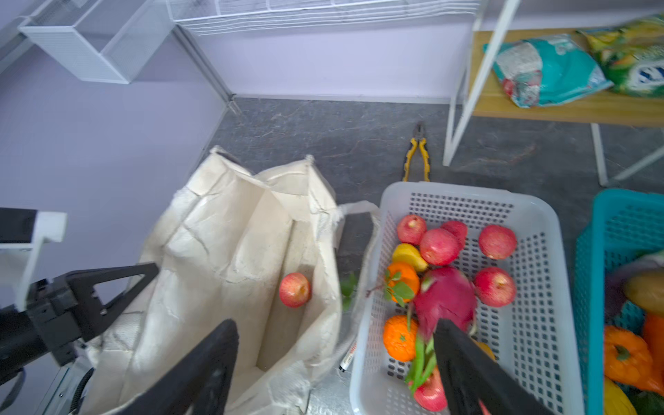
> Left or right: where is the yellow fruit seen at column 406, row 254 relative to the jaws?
right
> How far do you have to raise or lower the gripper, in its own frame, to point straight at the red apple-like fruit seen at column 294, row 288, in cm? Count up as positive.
-25.0
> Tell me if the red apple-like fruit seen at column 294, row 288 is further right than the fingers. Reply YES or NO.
NO
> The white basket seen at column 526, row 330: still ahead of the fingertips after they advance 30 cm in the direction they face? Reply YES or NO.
NO
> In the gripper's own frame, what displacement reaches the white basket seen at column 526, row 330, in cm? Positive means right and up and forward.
29.0, -23.5, 16.4
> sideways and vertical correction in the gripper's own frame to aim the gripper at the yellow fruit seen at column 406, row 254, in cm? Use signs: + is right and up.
13.2, -18.3
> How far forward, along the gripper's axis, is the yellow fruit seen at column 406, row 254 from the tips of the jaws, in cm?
27.0
